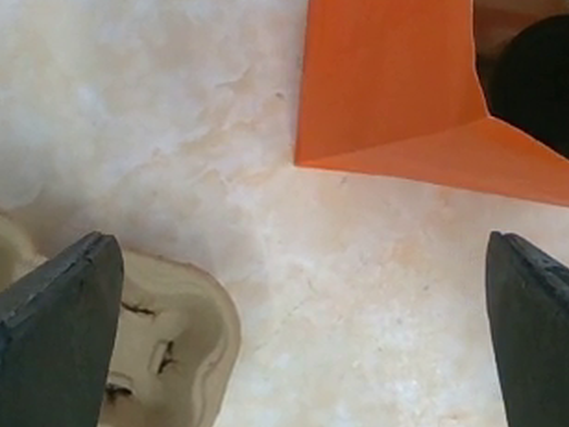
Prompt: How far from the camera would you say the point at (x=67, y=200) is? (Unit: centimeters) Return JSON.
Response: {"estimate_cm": 48.4}

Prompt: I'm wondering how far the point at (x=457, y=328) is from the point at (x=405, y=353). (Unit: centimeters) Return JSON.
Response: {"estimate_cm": 4.0}

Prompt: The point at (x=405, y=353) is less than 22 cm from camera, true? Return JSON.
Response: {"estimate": false}

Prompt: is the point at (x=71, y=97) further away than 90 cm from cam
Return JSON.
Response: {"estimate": false}

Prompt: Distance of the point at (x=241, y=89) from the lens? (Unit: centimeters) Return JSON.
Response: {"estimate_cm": 51.0}

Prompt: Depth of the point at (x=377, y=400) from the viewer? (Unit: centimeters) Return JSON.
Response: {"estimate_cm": 52.2}

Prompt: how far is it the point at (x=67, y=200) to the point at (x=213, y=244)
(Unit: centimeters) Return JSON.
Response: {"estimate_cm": 9.2}

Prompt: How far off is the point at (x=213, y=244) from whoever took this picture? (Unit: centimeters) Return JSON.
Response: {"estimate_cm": 50.3}

